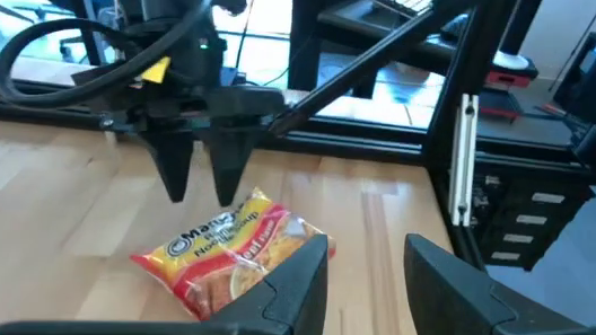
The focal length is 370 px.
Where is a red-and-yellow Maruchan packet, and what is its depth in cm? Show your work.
Location: (212, 263)
Edges: (168, 287), (284, 207)
Apparent size = sqrt((284 - 168)^2 + (287 - 207)^2) = 141 px
True size: about 12.4 cm
Distance from the camera = focal length * true size / apparent size = 370 * 12.4 / 141 = 32.5 cm
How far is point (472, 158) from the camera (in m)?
0.42
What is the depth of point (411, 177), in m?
0.48
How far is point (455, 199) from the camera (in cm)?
42.5
